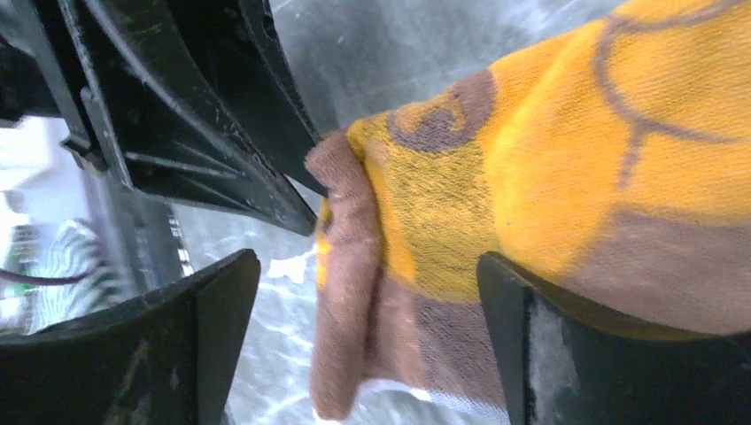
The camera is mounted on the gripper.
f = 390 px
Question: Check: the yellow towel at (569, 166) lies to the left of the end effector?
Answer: no

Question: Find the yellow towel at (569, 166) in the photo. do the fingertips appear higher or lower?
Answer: lower

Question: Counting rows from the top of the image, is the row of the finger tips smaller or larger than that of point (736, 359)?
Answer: smaller

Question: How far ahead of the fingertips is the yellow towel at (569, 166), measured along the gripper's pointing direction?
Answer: approximately 6 mm

